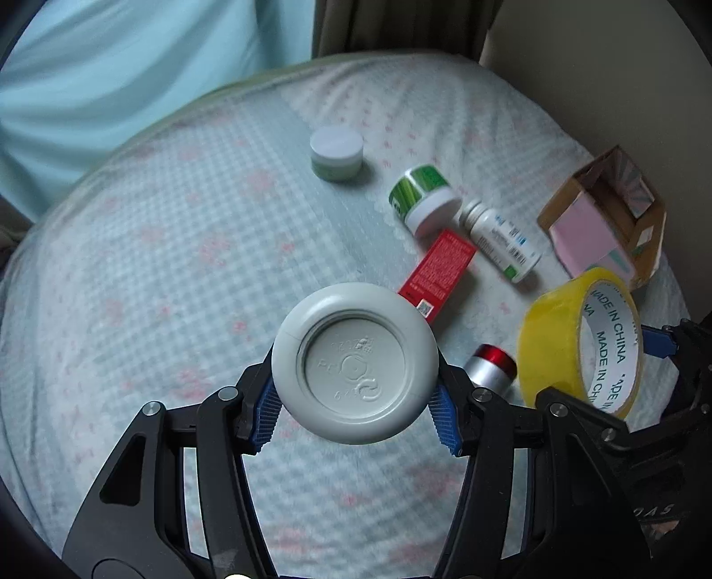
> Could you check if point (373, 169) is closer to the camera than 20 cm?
Nope.
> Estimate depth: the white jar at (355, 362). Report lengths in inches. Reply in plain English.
The z-distance from the camera to the white jar at (355, 362) is 3.4 in.
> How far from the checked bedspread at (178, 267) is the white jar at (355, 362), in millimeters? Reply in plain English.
Between the white jar at (355, 362) and the checked bedspread at (178, 267), the distance is 289 mm.
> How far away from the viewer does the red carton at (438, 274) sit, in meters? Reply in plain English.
Seen from the camera, the red carton at (438, 274) lies at a depth of 0.254 m.
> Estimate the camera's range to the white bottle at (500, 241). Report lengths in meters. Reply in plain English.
In this image, the depth of the white bottle at (500, 241) is roughly 0.277 m.
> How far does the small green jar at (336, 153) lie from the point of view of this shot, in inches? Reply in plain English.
The distance from the camera to the small green jar at (336, 153) is 12.3 in.
